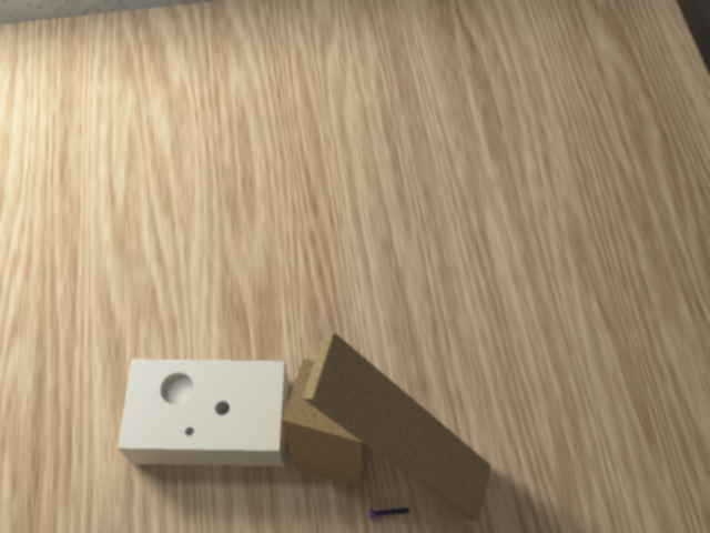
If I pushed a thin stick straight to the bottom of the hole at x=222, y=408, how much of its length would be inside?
about 0.025 m
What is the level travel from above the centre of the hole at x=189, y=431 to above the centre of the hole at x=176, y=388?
about 0.042 m
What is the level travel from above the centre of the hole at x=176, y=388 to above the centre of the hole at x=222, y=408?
about 0.045 m
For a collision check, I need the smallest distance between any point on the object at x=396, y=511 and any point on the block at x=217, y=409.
about 0.086 m
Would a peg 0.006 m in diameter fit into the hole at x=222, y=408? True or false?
true
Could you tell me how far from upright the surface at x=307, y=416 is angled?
about 90°
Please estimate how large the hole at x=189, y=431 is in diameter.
about 0.008 m
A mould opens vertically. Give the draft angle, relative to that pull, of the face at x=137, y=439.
about 90°
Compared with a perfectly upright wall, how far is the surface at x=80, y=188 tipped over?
about 90°
